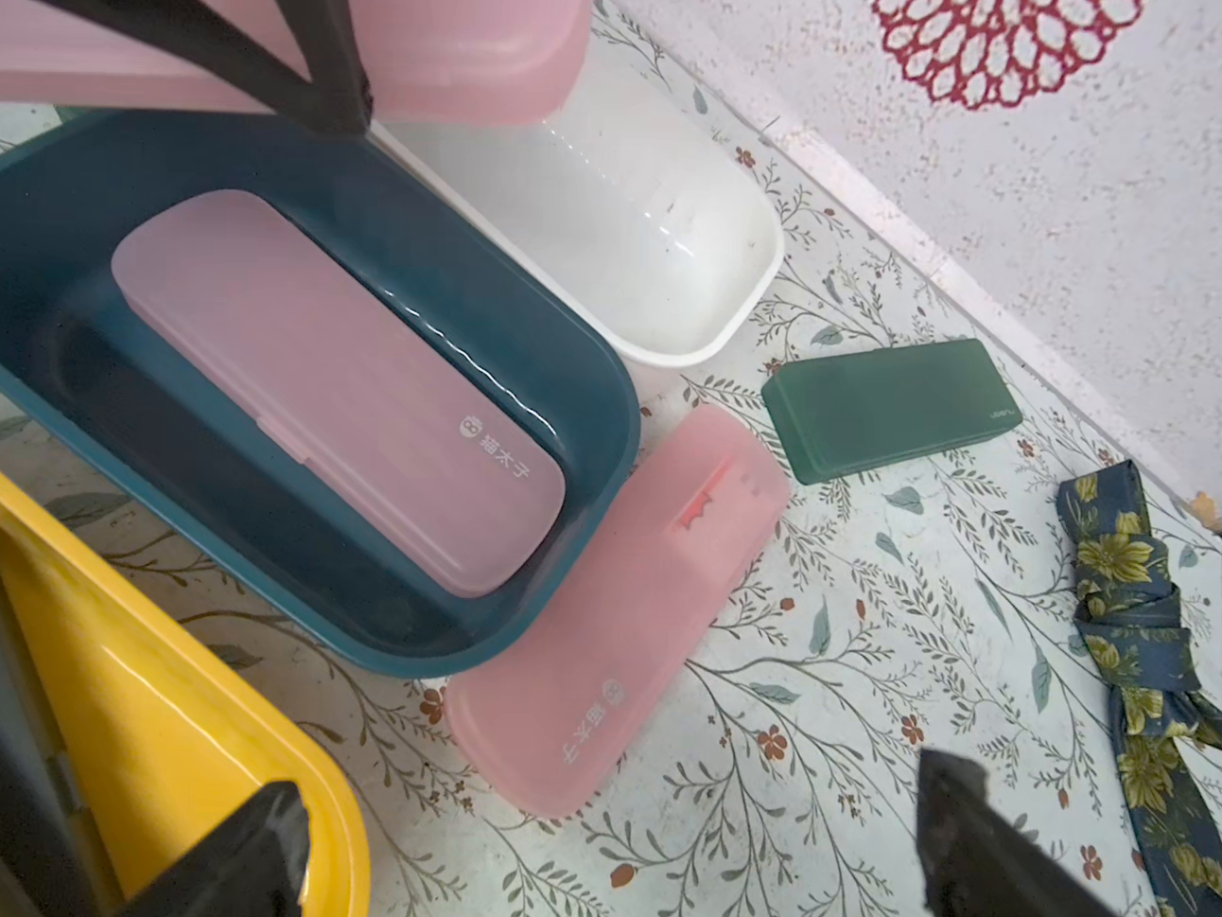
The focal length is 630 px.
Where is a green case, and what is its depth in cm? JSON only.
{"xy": [863, 410], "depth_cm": 40.2}
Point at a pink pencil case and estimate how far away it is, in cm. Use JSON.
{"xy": [352, 394], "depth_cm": 28.2}
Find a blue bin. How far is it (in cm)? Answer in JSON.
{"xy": [11, 244], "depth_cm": 23.8}
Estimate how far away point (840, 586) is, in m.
0.37
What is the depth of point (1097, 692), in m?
0.41
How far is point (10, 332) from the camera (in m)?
0.25
